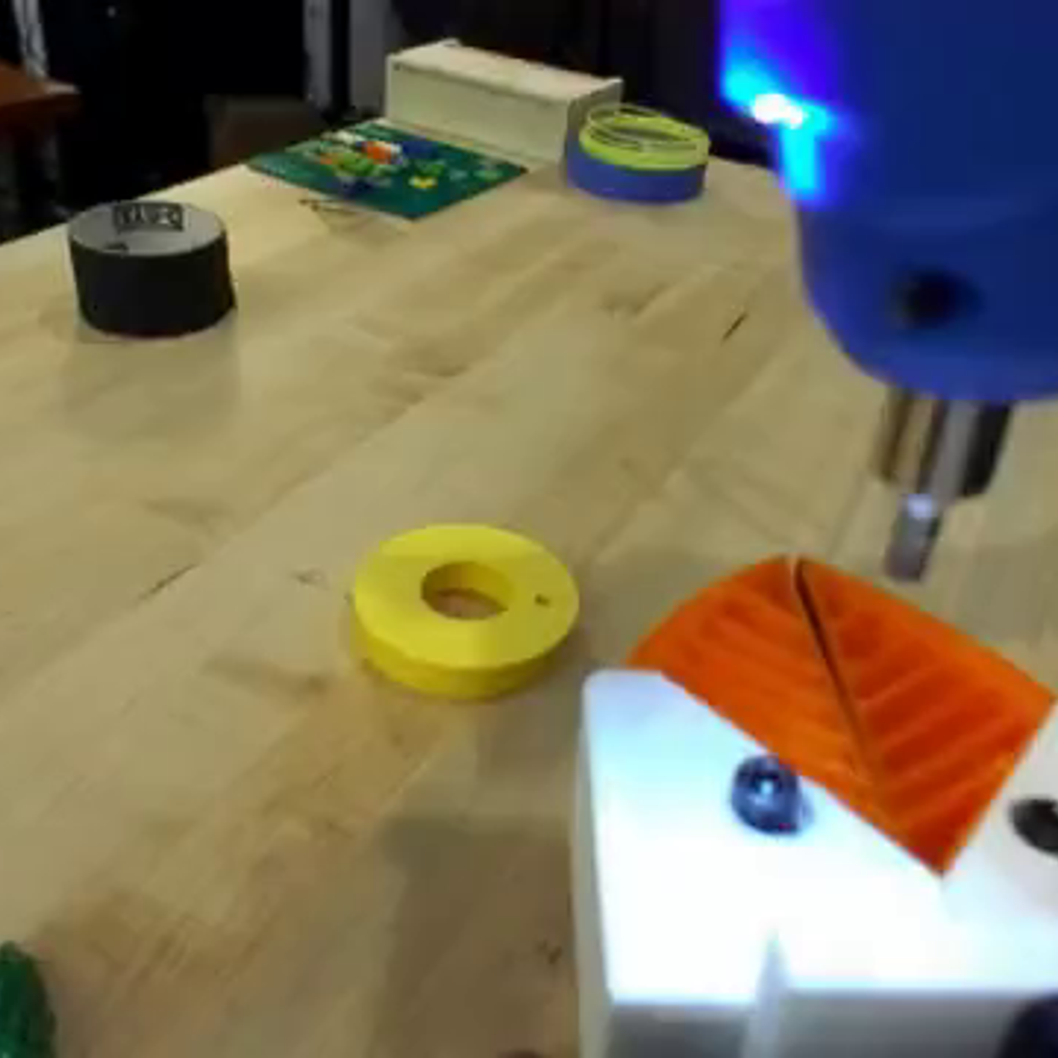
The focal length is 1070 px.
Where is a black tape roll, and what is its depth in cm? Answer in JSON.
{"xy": [154, 265], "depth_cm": 57.5}
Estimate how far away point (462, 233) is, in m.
0.774
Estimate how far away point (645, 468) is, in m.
0.542
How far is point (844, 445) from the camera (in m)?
0.580
